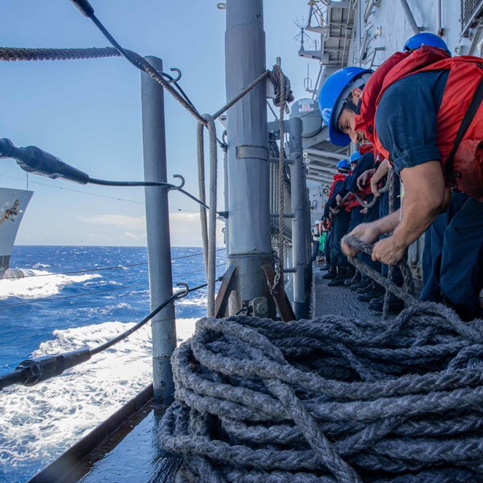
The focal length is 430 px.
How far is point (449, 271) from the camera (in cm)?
159.9
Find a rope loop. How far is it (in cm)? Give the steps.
Pixel: (281, 88)
Endpoints: (276, 64), (282, 115)
Apparent span = √((282 - 276)² + (115 - 64)²) = 51 px
Actual span ≈ 20.8 cm
Depth = focal length · actual span / apparent span = 430 · 20.8 / 51 = 175.4 cm
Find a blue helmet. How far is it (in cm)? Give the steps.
Pixel: (338, 98)
Endpoints: (328, 138), (349, 66)
Apparent span = √((349 - 328)² + (138 - 66)²) = 75 px
Actual span ≈ 29.5 cm
Depth = focal length · actual span / apparent span = 430 · 29.5 / 75 = 169.1 cm
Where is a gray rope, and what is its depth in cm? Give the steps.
Pixel: (281, 174)
Endpoints: (277, 290), (279, 66)
Apparent span = √((279 - 277)² + (290 - 66)²) = 224 px
Actual span ≈ 88.2 cm
Depth = focal length · actual span / apparent span = 430 · 88.2 / 224 = 169.3 cm
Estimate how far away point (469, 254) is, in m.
1.539
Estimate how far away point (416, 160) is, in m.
1.104
